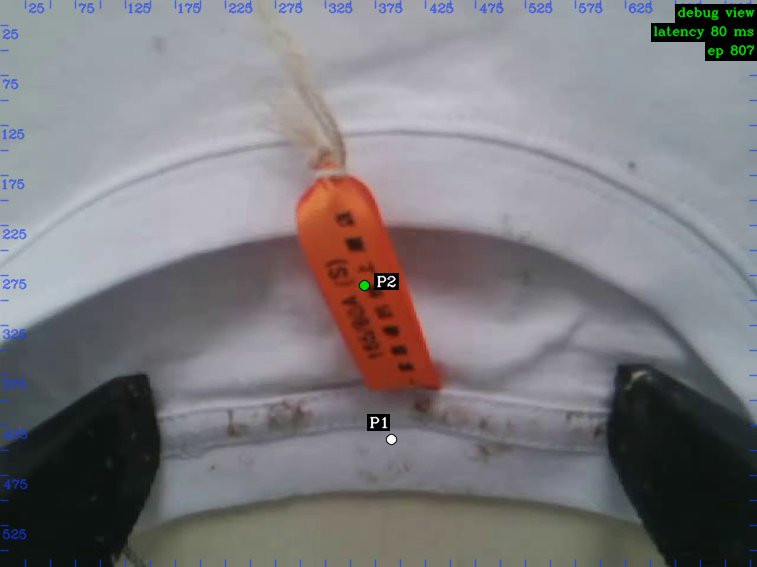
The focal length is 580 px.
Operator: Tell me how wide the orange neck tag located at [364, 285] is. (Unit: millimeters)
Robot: 14
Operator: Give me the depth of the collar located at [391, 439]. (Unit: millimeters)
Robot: 127
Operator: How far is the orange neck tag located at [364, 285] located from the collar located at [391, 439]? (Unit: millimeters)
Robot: 43
